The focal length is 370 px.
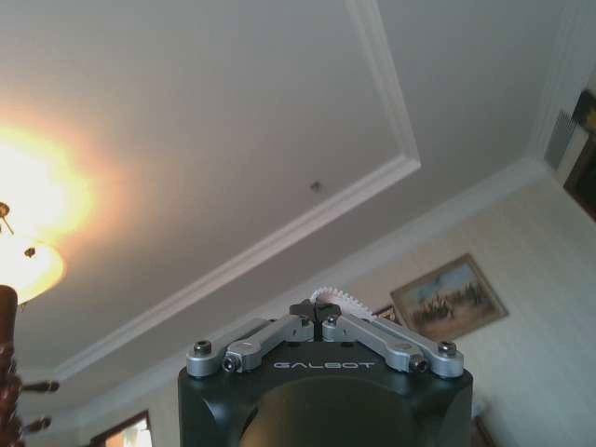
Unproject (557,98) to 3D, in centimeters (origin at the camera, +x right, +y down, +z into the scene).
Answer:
(179.2, -87.5, 246.0)

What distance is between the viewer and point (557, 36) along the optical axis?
208.2cm

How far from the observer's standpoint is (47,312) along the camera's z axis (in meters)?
2.725

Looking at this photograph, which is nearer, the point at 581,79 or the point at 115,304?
the point at 581,79

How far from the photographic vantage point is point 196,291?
3238mm

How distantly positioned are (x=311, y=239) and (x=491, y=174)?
1.788 meters

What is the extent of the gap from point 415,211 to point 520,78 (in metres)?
1.407

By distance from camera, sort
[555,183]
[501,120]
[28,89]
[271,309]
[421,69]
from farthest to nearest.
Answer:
1. [271,309]
2. [555,183]
3. [501,120]
4. [421,69]
5. [28,89]

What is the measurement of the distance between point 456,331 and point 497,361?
1.223 ft

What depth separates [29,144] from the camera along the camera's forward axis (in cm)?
156.5

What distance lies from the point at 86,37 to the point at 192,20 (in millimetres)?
386

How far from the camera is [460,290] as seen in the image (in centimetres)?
325.7

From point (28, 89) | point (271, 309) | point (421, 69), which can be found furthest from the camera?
point (271, 309)

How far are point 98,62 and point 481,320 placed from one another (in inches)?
128.34

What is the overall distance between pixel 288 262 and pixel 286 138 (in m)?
1.415

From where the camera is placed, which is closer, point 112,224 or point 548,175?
point 112,224

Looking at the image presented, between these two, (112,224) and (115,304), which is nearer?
(112,224)

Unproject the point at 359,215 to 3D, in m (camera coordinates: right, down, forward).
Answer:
(0.546, -0.091, 3.035)

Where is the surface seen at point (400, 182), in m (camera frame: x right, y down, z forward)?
(0.828, -0.339, 2.831)

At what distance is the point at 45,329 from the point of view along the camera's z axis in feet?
9.583

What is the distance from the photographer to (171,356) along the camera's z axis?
4.250 meters

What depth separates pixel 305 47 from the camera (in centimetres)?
166.9

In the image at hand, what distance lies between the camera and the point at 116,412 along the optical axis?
14.708 feet
